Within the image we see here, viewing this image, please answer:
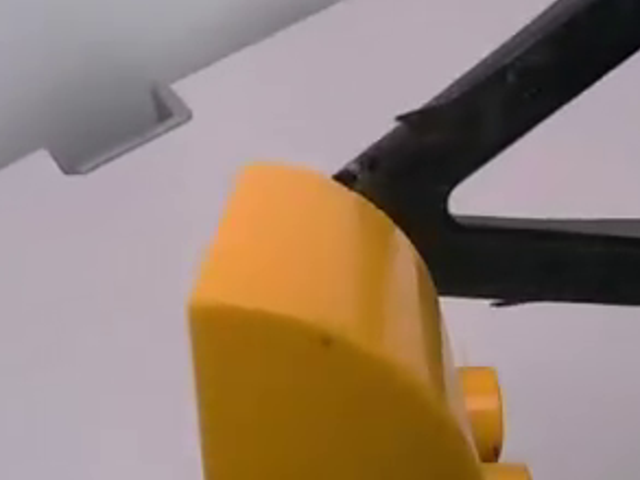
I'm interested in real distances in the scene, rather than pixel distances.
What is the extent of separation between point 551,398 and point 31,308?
0.671ft

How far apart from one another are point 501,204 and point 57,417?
189 mm

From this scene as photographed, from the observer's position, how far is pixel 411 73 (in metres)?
0.412

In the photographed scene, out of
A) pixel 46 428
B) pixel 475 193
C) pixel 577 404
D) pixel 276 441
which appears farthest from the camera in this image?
pixel 475 193

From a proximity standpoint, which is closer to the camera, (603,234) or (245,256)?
(245,256)

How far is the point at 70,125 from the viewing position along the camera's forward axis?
1.438 feet

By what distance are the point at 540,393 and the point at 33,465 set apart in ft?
0.580

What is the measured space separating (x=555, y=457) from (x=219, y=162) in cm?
19.8

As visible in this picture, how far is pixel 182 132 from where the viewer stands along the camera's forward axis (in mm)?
406

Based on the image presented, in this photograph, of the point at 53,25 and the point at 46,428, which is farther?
the point at 53,25

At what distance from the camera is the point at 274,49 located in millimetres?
439

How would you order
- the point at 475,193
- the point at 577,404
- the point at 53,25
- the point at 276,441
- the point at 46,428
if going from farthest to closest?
the point at 53,25, the point at 475,193, the point at 46,428, the point at 577,404, the point at 276,441

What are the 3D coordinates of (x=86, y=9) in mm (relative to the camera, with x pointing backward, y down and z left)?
(-409, -108, 109)

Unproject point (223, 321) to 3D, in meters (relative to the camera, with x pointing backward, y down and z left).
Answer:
(-0.061, 0.006, 0.007)

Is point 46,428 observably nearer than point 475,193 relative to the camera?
Yes

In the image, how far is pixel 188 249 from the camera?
14.03 inches

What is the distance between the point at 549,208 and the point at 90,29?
0.232 meters

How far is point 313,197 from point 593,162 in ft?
0.999

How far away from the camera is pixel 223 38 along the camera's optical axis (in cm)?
45.7

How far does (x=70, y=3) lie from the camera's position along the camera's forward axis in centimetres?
40.3

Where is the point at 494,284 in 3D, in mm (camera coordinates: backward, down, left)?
(-108, 6, -22)

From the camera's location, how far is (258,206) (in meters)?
0.075

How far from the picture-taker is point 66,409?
31.3 centimetres
